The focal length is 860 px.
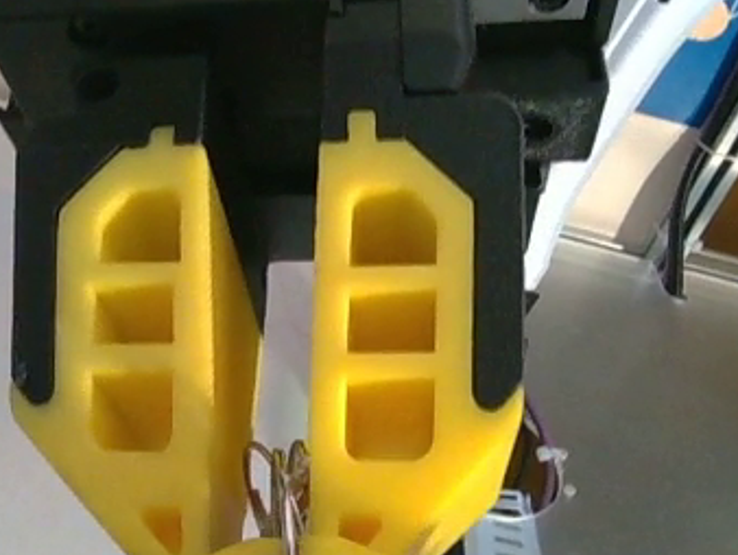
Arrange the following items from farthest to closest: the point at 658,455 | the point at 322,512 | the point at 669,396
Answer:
the point at 669,396
the point at 658,455
the point at 322,512

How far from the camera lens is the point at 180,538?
0.341 feet

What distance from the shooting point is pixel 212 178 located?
0.114m

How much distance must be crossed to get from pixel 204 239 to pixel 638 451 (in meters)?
0.545

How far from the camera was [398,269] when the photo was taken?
10.5 cm

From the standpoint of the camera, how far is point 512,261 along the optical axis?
0.105m

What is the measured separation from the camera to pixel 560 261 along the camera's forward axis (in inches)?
30.19

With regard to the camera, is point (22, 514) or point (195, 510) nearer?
point (195, 510)

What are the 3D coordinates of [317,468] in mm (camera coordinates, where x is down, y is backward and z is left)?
(22, -101, 6)

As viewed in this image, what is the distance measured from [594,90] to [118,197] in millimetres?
75

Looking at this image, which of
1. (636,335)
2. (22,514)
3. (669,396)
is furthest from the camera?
(636,335)

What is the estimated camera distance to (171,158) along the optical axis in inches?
4.34

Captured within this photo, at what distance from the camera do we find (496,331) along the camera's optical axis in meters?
0.104

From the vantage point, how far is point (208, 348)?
10.6 cm

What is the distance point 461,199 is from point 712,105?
0.714m

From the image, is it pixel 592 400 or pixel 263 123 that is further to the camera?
pixel 592 400

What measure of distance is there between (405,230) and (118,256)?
0.038 m

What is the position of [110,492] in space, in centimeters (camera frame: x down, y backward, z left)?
(2.6, -10.3, 3.2)

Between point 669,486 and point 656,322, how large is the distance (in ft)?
0.612

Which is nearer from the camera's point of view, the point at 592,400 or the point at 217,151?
the point at 217,151

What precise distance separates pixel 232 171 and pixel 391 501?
0.056 m

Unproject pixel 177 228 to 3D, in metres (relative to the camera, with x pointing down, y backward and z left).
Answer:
(-0.007, -0.113, 0.026)

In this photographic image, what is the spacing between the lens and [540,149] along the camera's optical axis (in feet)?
0.479
